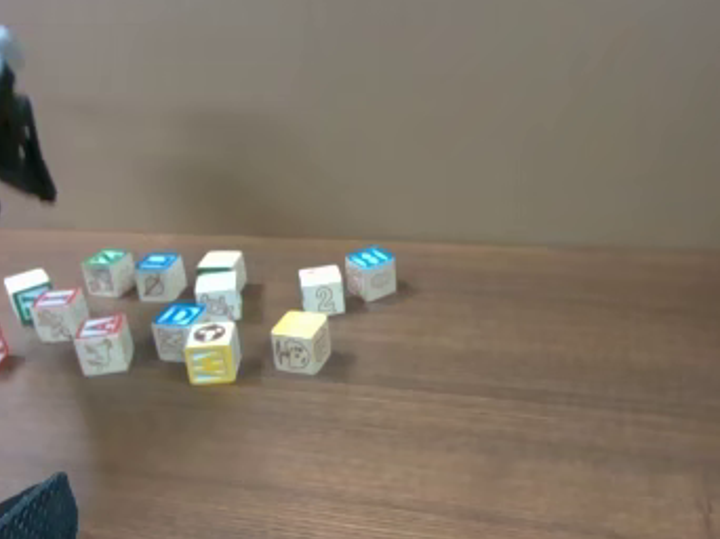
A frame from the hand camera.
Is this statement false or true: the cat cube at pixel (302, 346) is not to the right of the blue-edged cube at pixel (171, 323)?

false

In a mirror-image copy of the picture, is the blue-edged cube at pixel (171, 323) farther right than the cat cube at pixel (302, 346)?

yes

